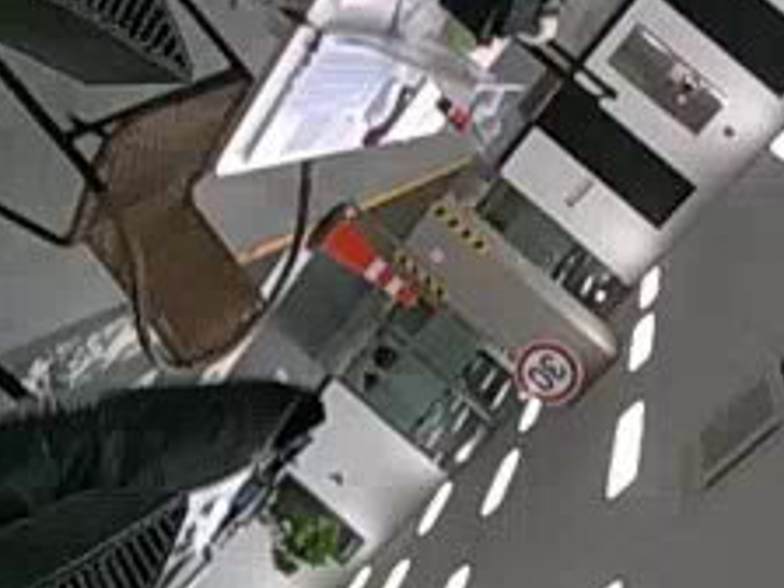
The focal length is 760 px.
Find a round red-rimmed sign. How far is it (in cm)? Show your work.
Position in the image: (547, 369)
Edge pixels: (519, 356), (578, 386)
Span in the image = sqrt((578 - 519)**2 + (386 - 356)**2) = 66 px
Actual span ~ 46.0 cm
Depth = focal length * actual span / span in the image = 760 * 46.0 / 66 = 529.7 cm
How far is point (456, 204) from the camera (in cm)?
824.0
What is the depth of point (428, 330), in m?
9.811
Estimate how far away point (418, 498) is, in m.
9.795
